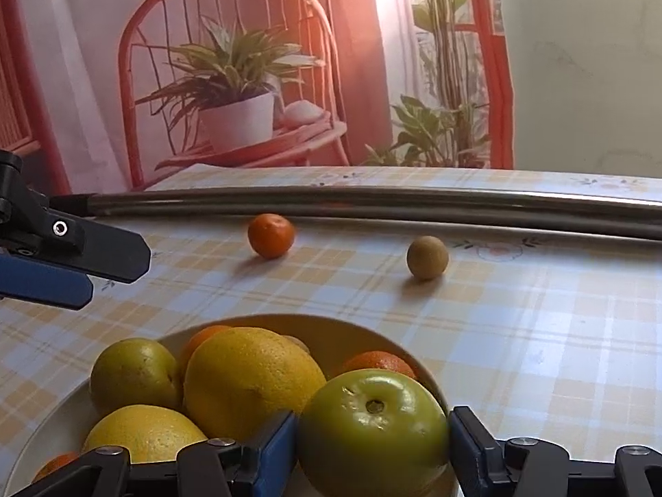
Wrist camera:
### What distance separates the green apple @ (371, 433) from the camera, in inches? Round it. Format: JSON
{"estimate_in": 5}

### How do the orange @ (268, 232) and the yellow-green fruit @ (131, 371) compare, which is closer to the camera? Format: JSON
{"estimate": "yellow-green fruit"}

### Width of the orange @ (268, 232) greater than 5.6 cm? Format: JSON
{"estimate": false}

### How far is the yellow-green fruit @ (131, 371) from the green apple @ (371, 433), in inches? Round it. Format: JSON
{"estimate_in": 6}

